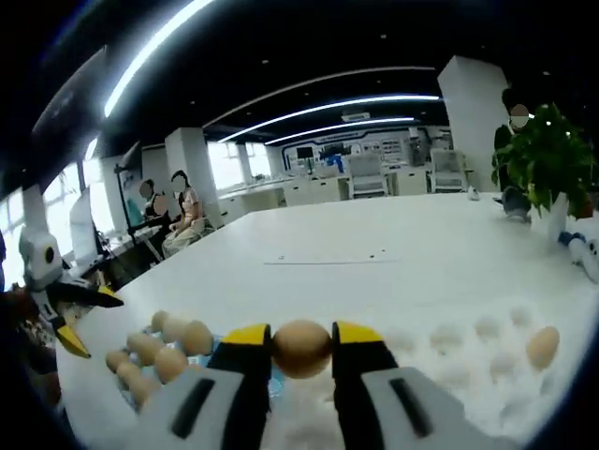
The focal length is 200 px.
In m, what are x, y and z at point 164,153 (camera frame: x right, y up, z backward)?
(-3.646, 2.078, -3.964)

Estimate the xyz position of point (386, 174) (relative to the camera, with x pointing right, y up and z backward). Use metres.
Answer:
(1.088, 0.738, -2.314)

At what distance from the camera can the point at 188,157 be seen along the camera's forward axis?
3.60 meters

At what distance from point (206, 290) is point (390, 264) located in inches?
14.70

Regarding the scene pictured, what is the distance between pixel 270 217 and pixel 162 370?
2.628 feet

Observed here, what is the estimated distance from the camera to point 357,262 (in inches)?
14.52

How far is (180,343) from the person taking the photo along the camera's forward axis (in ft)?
0.57

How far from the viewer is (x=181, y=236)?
1.82 meters

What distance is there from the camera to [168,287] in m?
0.40

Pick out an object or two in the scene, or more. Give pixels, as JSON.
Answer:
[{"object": "white tray", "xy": [468, 337]}]

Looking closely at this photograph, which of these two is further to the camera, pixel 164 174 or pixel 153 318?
pixel 164 174

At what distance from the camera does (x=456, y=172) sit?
1856 millimetres

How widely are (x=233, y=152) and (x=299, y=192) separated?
3905 mm

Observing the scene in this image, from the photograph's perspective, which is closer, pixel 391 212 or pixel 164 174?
pixel 391 212

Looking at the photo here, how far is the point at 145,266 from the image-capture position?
1.62 m

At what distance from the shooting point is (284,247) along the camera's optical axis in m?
0.52

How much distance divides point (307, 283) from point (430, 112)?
674.1cm

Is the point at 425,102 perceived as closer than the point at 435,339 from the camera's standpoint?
No
